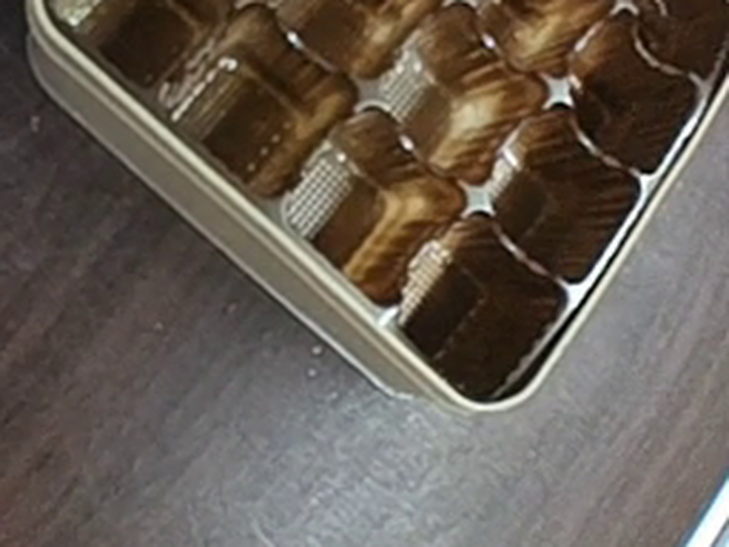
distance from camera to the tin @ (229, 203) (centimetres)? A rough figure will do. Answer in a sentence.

The z-distance from the camera to the tin @ (229, 203) is 25 centimetres.

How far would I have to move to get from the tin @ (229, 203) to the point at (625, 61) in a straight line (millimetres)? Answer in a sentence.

The segment joining the tin @ (229, 203) and the point at (625, 61) has a length of 146 millimetres.

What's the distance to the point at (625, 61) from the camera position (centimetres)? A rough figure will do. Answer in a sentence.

Measured from the camera, the point at (625, 61) is 31 centimetres away.

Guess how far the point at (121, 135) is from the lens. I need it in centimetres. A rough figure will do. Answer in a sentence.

In camera coordinates, the point at (121, 135) has a depth of 26 centimetres.

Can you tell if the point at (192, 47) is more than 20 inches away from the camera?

nope

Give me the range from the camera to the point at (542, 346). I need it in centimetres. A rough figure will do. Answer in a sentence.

From where the picture was taken, the point at (542, 346) is about 28 centimetres away.

